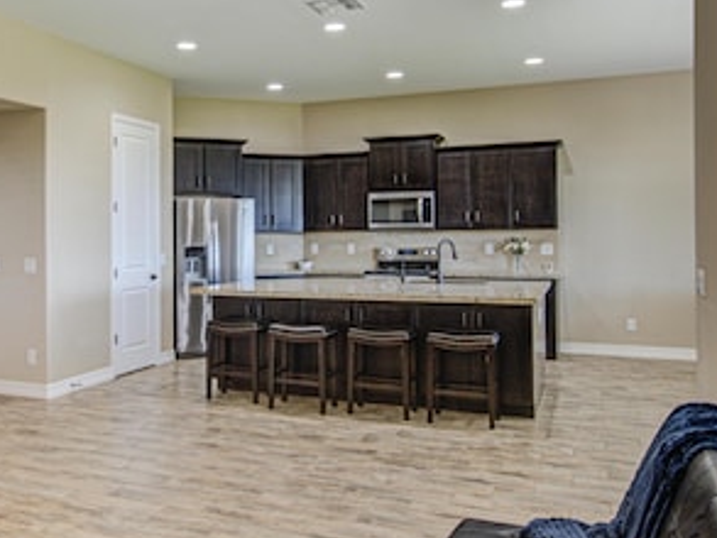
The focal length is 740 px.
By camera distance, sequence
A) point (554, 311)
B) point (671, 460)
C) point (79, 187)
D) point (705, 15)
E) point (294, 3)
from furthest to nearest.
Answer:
point (554, 311)
point (79, 187)
point (294, 3)
point (705, 15)
point (671, 460)

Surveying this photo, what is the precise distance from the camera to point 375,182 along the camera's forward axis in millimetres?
8503

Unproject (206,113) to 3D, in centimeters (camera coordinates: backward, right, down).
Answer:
(-851, -183, -187)

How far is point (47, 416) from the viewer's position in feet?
17.3

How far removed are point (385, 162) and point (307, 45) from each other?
256cm

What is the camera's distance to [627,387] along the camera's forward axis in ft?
21.9

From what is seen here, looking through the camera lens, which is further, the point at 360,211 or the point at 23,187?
the point at 360,211

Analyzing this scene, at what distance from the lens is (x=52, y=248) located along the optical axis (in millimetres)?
5714

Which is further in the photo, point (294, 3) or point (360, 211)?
point (360, 211)

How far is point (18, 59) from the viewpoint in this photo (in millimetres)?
5154

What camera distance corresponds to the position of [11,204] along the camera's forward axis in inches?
226

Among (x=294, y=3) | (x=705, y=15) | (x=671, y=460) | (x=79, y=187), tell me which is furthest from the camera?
(x=79, y=187)

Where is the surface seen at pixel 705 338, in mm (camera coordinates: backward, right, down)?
(-3568, 1515, 285)

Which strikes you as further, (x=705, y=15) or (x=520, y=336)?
(x=520, y=336)

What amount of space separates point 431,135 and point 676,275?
2830 millimetres

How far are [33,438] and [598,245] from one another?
19.4 feet

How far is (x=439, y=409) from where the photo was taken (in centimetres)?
576

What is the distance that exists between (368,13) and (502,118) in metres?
3.47

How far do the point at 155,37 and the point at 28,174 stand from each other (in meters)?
1.53

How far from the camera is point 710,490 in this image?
1831 millimetres

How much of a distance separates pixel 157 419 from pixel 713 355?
3.59 meters

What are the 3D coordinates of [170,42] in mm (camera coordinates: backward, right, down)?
(-5845, -1583, -1900)

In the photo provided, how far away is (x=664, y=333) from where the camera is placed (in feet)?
26.4
